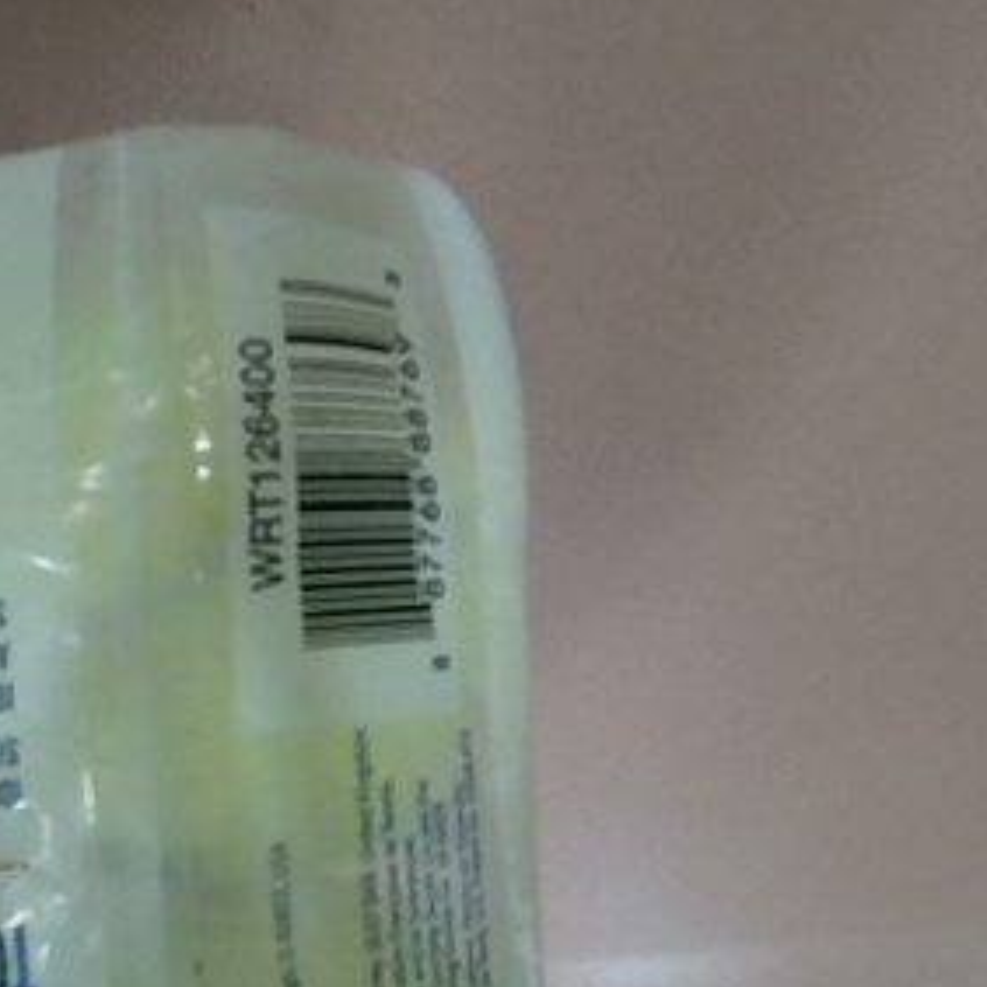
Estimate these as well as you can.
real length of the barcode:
0.032 m
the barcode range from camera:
0.122 m
